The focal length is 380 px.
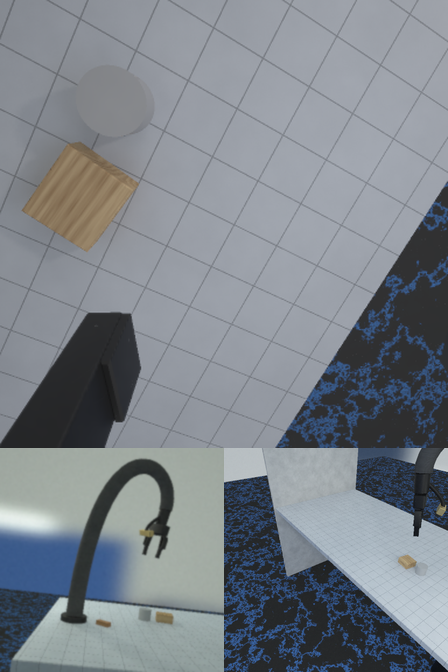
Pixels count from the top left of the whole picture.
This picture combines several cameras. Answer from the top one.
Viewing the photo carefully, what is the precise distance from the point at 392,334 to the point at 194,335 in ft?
3.388

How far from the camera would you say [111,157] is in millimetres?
324

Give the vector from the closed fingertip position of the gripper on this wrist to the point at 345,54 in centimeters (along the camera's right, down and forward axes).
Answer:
(8.5, -16.8, 21.9)

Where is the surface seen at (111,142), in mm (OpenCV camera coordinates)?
(-92, -67, 321)

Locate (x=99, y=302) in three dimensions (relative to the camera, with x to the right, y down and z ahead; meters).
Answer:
(-0.114, 0.072, 0.358)

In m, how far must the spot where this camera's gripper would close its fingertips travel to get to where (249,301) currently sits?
0.279

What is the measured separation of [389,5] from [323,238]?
7.99 inches

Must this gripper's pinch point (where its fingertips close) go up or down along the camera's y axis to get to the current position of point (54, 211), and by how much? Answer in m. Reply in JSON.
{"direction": "up", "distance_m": 0.037}

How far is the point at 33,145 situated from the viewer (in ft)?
1.047

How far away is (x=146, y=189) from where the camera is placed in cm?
33.2

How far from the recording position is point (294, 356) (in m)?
0.384

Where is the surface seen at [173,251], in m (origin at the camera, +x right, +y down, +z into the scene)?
(-0.046, 0.025, 0.348)

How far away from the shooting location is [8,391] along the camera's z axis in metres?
0.378

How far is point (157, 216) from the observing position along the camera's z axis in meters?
0.339

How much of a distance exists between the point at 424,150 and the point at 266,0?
187 mm

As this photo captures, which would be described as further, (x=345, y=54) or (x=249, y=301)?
(x=249, y=301)

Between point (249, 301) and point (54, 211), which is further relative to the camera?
point (249, 301)

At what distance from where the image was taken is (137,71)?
12.11 inches

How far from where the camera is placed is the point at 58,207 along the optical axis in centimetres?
30.1

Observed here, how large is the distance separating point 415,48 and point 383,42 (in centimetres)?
3.0

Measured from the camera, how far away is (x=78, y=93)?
26.9 cm

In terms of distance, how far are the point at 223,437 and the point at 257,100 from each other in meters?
0.344

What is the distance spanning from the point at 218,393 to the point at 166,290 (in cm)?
12.7
